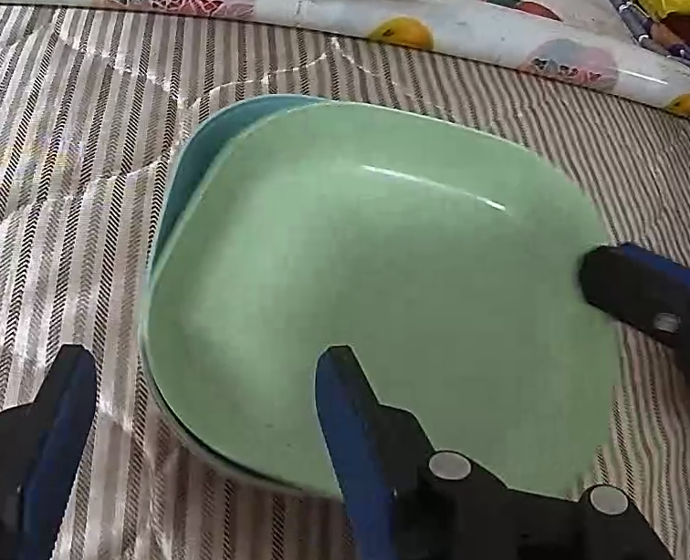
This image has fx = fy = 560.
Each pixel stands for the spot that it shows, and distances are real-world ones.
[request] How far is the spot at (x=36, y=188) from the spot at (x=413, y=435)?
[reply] Approximately 17.8 cm.
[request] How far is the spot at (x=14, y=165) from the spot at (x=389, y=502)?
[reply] Approximately 19.8 cm.
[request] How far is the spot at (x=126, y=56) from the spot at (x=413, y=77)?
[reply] Approximately 15.3 cm.
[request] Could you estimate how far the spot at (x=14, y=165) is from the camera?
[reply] Approximately 19.5 cm.
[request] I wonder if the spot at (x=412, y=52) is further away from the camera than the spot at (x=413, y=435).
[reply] Yes.
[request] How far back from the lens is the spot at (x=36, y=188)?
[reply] Approximately 19.5 cm.
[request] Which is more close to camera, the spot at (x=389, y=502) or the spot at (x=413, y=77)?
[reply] The spot at (x=389, y=502).
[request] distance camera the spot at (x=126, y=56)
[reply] Approximately 23.9 cm.
